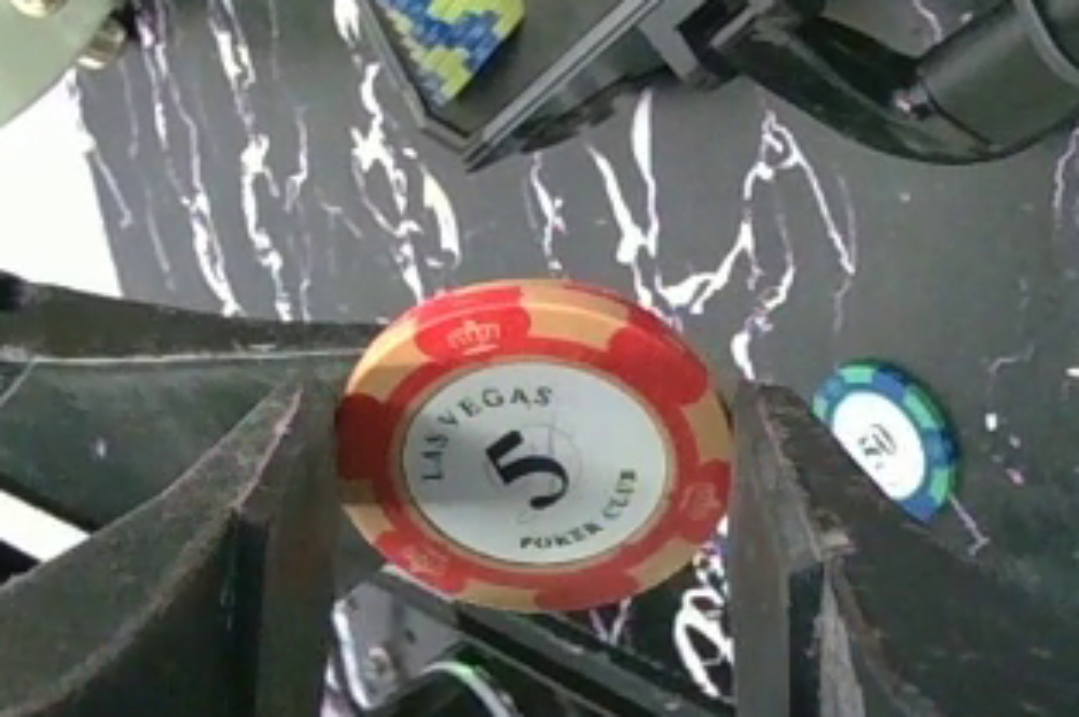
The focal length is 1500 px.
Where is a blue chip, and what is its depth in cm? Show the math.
Position in the image: (887, 422)
Edge pixels: (835, 370), (957, 492)
Size in pixels = √((957 − 835)² + (492 − 370)²) = 173 px
Real size ≈ 3.9 cm
Distance from the camera = focal length × real size / size in pixels = 1500 × 3.9 / 173 = 33.8 cm
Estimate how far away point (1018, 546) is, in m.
0.333
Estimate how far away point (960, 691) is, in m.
0.071
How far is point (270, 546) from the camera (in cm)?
10.2
